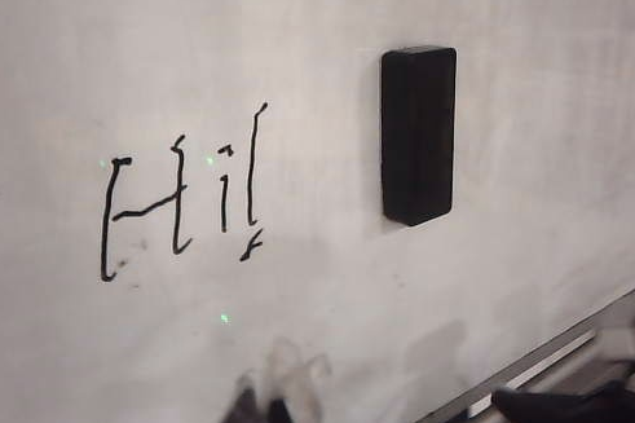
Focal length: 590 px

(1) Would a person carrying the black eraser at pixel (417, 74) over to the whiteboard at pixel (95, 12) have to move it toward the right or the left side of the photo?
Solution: Left.
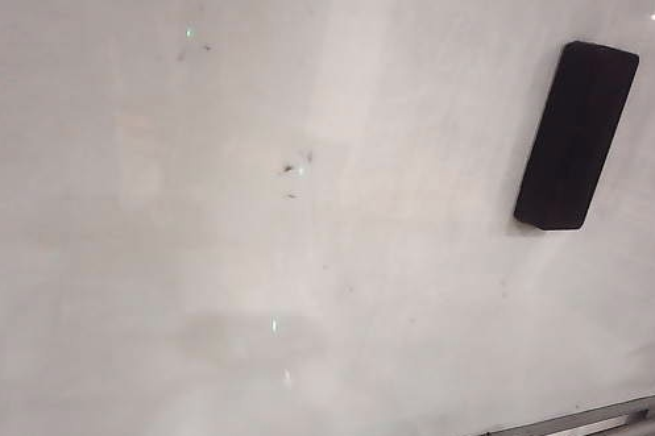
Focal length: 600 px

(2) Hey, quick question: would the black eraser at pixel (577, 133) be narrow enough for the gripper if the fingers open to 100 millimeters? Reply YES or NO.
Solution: YES.
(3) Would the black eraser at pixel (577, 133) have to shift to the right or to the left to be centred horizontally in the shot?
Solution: Left.
